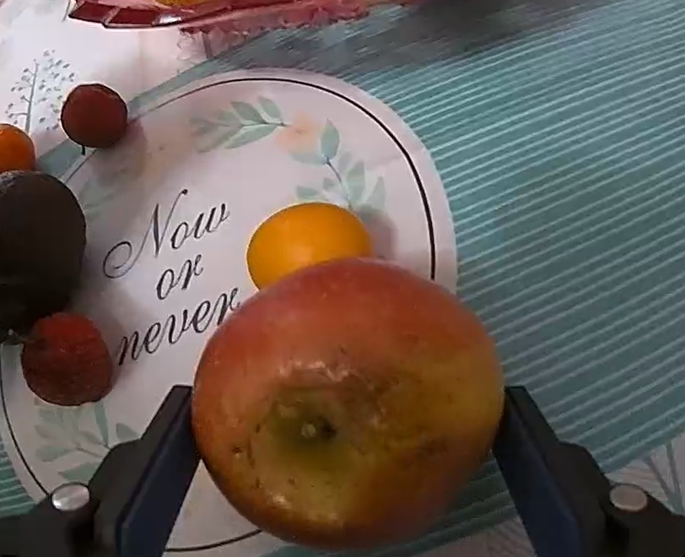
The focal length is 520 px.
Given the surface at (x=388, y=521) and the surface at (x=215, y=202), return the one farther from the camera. surface at (x=215, y=202)
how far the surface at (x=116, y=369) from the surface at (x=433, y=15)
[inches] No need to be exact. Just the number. 8
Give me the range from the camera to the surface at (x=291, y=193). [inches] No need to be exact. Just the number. 7
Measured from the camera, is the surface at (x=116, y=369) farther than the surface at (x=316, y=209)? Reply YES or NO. YES.
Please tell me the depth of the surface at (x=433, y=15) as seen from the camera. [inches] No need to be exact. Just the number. 8
